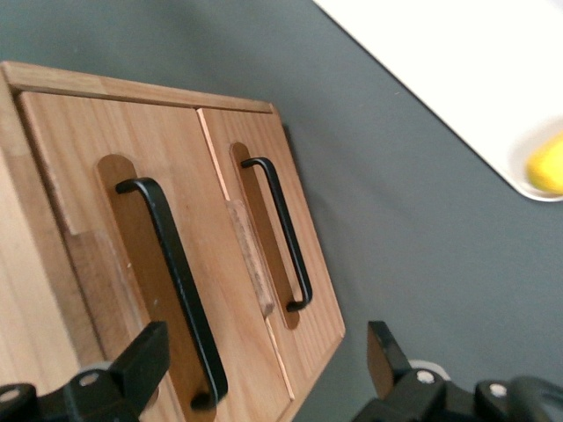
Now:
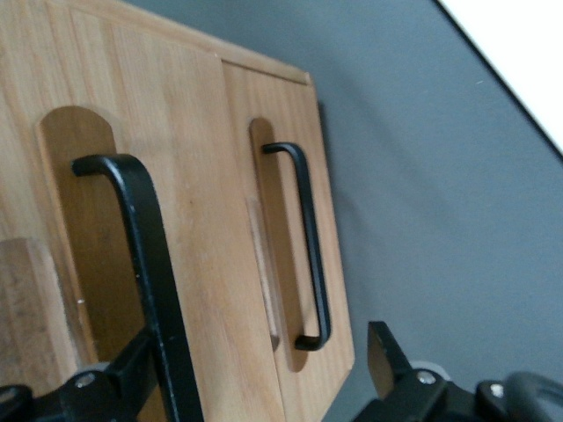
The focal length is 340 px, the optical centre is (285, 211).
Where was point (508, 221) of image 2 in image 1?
[440, 196]
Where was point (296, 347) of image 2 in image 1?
[287, 310]
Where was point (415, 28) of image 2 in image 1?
[346, 60]
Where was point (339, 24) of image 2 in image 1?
[289, 63]
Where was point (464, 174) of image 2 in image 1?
[402, 164]
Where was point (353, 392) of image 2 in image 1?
[350, 361]
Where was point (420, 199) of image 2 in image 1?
[373, 189]
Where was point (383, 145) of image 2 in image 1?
[338, 151]
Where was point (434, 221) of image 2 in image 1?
[386, 205]
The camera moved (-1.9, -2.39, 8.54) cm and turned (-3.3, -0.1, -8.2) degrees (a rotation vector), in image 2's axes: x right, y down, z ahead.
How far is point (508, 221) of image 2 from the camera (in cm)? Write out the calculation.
Same point in image 1: (440, 196)
Lens distortion: small
With the camera's turn undone = (440, 196) rotated by (3.3, 0.1, 8.2) degrees = (443, 199)
Disparity in x = 443 - 508 = -65 px
Pixels from centre = 443 - 285 = 158 px
Depth = (focal length * move right - pixels from centre * move ahead) / disparity = (340 * (-1.9) - 158 * 8.54) / (-65) = (-646 - 1349.32) / (-65) = -1995.32 / (-65) = 30.7 cm
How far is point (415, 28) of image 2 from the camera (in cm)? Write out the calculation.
Same point in image 1: (346, 60)
Lens distortion: small
With the camera's turn undone = (346, 60) rotated by (3.3, 0.1, 8.2) degrees = (371, 47)
Disparity in x = 371 - 415 = -44 px
Pixels from centre = 371 - 285 = 86 px
Depth = (focal length * move right - pixels from centre * move ahead) / disparity = (340 * (-1.9) - 86 * 8.54) / (-44) = (-646 - 734.44) / (-44) = -1380.44 / (-44) = 31.4 cm
